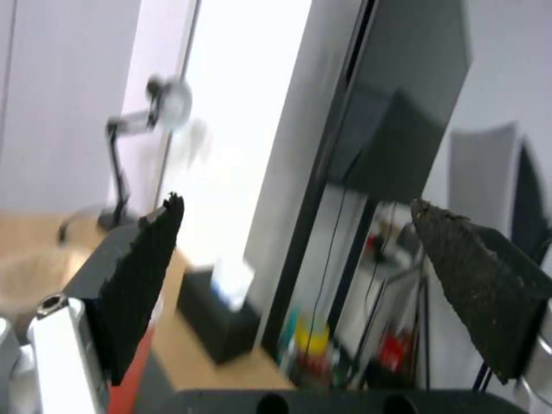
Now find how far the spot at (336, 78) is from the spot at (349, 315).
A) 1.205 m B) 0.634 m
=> A
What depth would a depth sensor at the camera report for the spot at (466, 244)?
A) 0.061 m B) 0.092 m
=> B
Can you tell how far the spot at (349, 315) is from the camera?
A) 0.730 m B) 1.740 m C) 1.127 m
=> B
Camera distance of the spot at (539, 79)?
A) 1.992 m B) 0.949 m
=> A
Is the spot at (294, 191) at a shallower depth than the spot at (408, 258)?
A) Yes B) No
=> A
